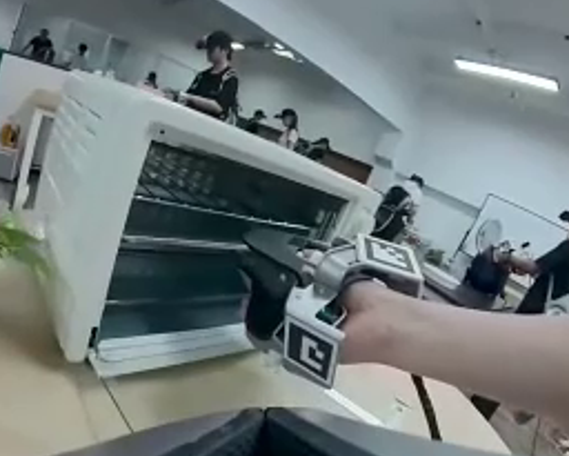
From this vantage point, how far off is the spot at column 363, row 192?
a: 0.86 meters b: 0.49 meters c: 0.28 meters d: 1.50 meters
b
Which sits further from the lens, the spot at column 358, row 172 or the spot at column 145, row 401?
a: the spot at column 358, row 172 b: the spot at column 145, row 401
a
Of the spot at column 152, row 452 and the spot at column 463, row 192, which sits deeper in the scene?
a: the spot at column 152, row 452 b: the spot at column 463, row 192
b
What depth would a depth sensor at the camera report for the spot at column 350, row 25?
a: 8.13 meters b: 3.97 meters c: 16.63 meters d: 1.94 meters
b
Find the distance between the spot at column 350, row 25 and the spot at column 152, row 452.
a: 4.80 meters b: 2.54 meters c: 9.07 meters d: 1.34 meters
a
The spot at column 145, row 401 from the spot at column 463, row 192, distance?
a: 5.09 meters b: 2.42 meters
a
